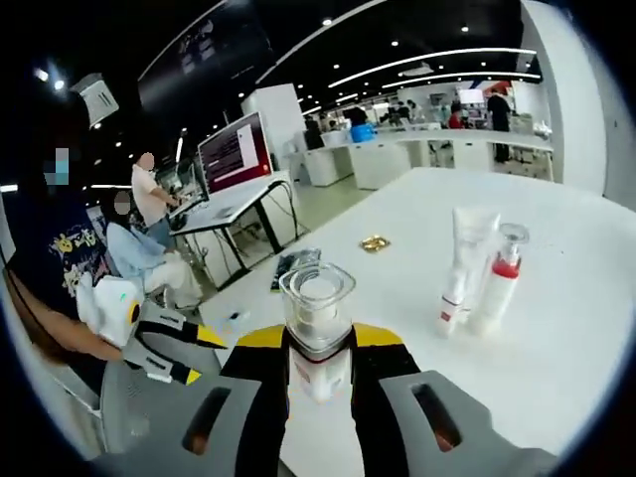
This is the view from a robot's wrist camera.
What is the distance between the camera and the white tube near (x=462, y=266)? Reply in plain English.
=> The distance between the lens and the white tube near (x=462, y=266) is 20.6 centimeters.
